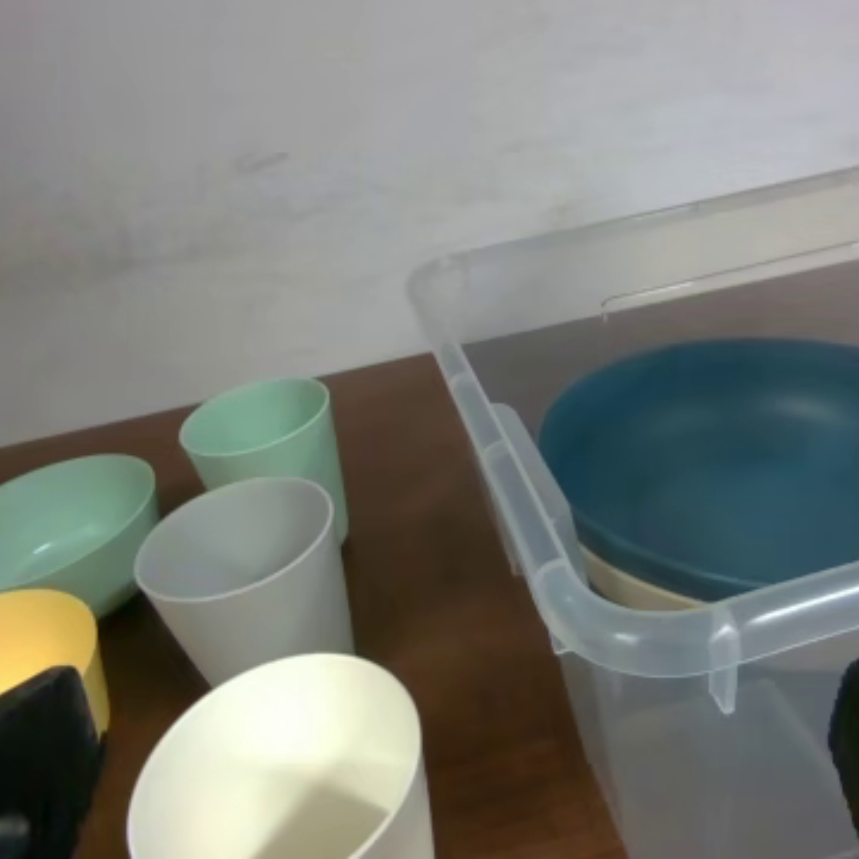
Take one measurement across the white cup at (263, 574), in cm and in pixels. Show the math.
Real span ≈ 6.9 cm
Edge pixels: (153, 601), (339, 556)
Span in pixels = √((339 − 153)² + (601 − 556)²) = 191 px
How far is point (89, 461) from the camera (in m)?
0.454
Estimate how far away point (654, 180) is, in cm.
60.4
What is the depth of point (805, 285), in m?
0.419
